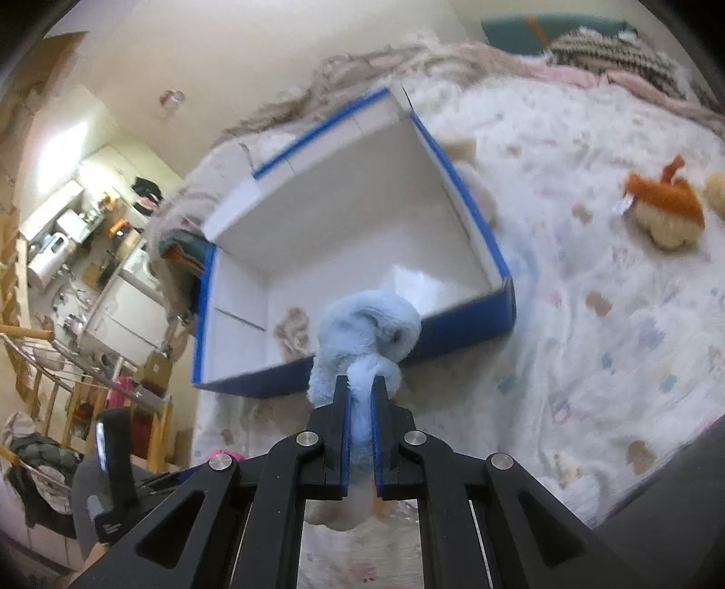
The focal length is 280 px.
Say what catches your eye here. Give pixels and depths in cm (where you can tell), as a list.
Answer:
- box (453, 331): 20.0 cm
- blanket (611, 340)
- light blue plush toy (367, 331): 12.8 cm
- orange-and-cream plush (664, 212)

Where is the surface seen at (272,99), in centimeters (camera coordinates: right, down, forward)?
(-50.0, -121.9, 117.7)

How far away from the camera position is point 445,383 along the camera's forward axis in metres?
0.250

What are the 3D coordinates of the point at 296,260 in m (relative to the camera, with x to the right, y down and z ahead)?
(-0.105, -0.089, 0.443)

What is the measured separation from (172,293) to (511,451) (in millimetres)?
916

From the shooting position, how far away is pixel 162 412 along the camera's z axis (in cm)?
125.8

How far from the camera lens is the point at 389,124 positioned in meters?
0.257

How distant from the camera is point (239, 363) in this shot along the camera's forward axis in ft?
1.169

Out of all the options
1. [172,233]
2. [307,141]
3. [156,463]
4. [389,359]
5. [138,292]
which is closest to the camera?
[389,359]

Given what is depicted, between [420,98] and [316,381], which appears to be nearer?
[316,381]

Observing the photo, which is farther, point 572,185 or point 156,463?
point 156,463

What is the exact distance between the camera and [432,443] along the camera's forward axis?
2.98 inches

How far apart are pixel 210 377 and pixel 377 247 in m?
0.272

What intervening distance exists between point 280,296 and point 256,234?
0.351 feet

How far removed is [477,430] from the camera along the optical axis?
20.7 cm

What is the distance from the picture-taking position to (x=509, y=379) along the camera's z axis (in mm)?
214

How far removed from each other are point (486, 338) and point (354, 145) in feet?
0.827

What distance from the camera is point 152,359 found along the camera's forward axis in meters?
1.798
